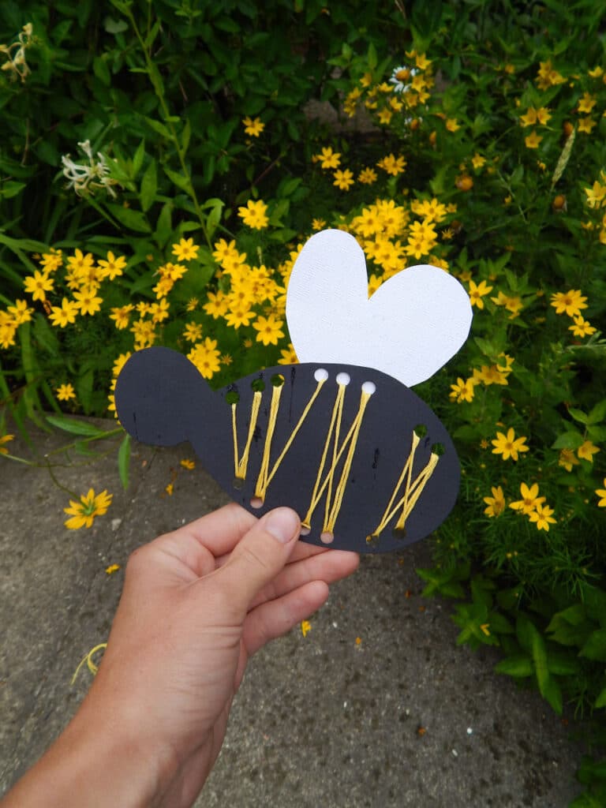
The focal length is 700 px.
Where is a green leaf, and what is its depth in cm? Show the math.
Position in the image: (540, 662)
Edge pixels: (533, 626), (545, 697)
Apparent span = √((545 - 533)² + (697 - 626)²) = 72 px
Real span ≈ 4.3 cm
Distance from the camera = focal length · real span / apparent span = 700 · 4.3 / 72 = 41.8 cm
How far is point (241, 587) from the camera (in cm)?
32.0
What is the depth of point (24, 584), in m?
0.545
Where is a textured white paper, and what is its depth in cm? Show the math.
Position in the image: (378, 319)
Edge pixels: (289, 287), (465, 338)
Apparent span = √((465 - 289)² + (338 - 287)²) = 183 px
Real span ≈ 9.1 cm
Distance from the camera = focal length · real span / apparent span = 700 · 9.1 / 183 = 34.8 cm
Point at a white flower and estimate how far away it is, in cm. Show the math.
Position in the image: (88, 173)
Edge pixels: (64, 155), (114, 194)
Apparent span = √((114 - 64)² + (194 - 155)²) = 63 px
Real span ≈ 4.5 cm
Distance from the camera = focal length · real span / apparent span = 700 · 4.5 / 63 = 50.0 cm
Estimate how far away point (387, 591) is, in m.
0.534
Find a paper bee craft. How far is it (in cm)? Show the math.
Position in the image: (324, 405)
Edge pixels: (132, 436), (465, 339)
Apparent span = √((465 - 132)² + (436 - 339)²) = 347 px
Real span ≈ 17.0 cm
Distance from the camera = focal length · real span / apparent span = 700 · 17.0 / 347 = 34.3 cm
